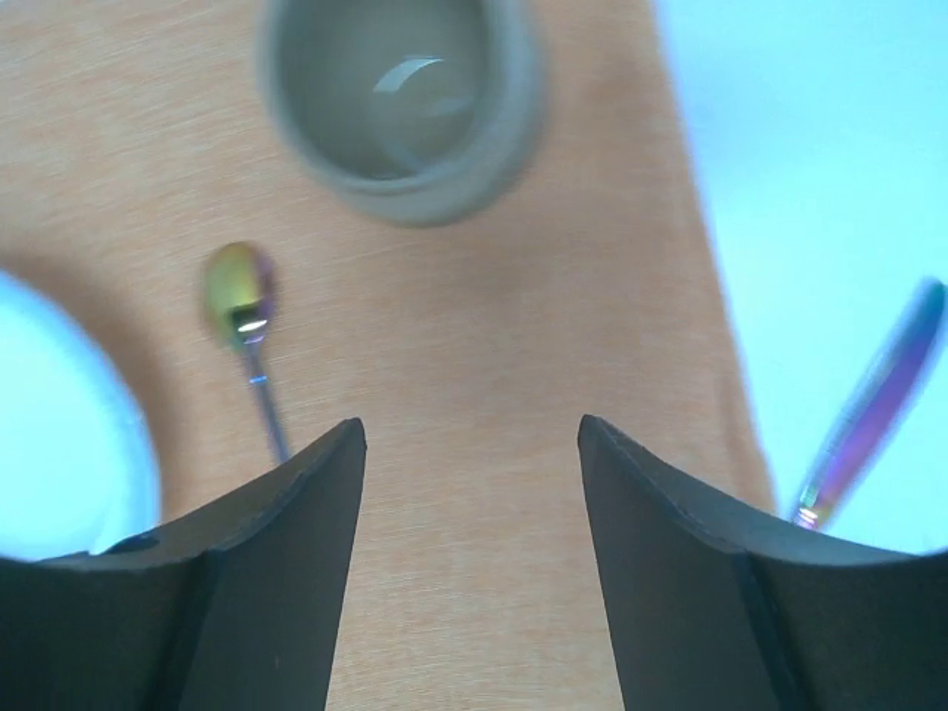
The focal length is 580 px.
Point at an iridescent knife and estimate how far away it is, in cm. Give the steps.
Position in the image: (883, 393)
Opposite edges: (855, 395), (896, 421)
Span in the image = √((896 − 855)² + (421 − 395)²) = 49 px
True span ≈ 2.2 cm
Distance = focal length × true span / span in the image = 580 × 2.2 / 49 = 26.0 cm
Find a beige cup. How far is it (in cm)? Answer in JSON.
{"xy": [406, 99], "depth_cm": 25.6}
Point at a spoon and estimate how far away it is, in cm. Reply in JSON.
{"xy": [239, 270], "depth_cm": 29.0}
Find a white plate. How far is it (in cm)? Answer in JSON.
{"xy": [80, 480], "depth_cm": 31.6}
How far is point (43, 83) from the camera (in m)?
0.281
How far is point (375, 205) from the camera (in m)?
0.197
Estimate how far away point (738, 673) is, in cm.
6.6
